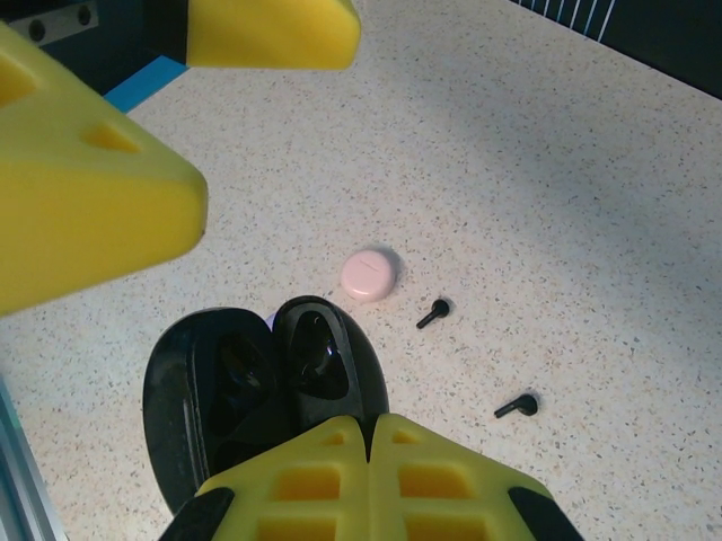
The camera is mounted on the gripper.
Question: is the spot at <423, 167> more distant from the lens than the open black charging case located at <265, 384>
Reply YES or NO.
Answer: YES

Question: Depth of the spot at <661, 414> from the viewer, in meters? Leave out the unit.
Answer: 0.321

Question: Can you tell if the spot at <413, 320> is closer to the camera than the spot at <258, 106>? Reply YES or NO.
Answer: YES

